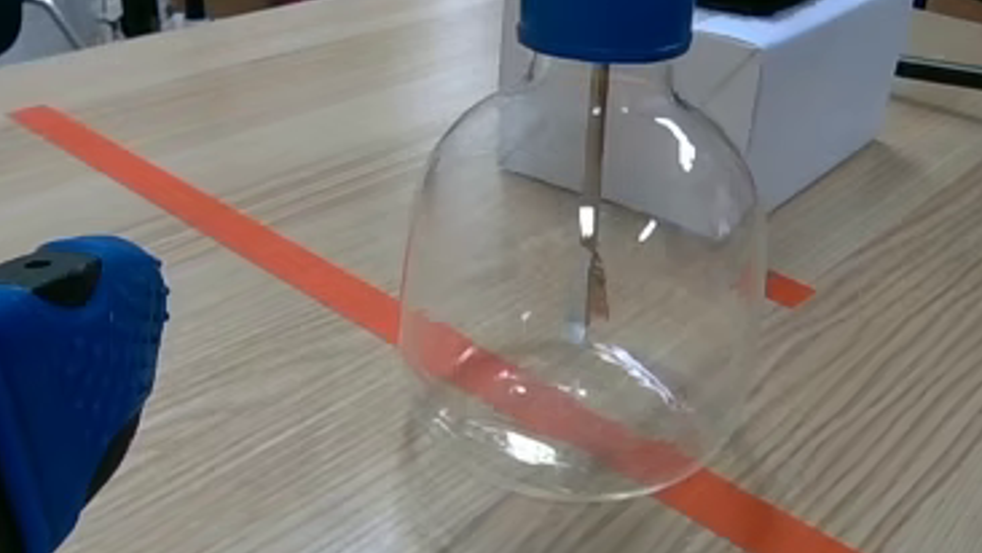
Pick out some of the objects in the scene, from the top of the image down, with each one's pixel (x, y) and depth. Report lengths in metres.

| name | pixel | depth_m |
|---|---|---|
| clear glass bottle | [583, 283] | 0.236 |
| red object | [784, 291] | 0.374 |

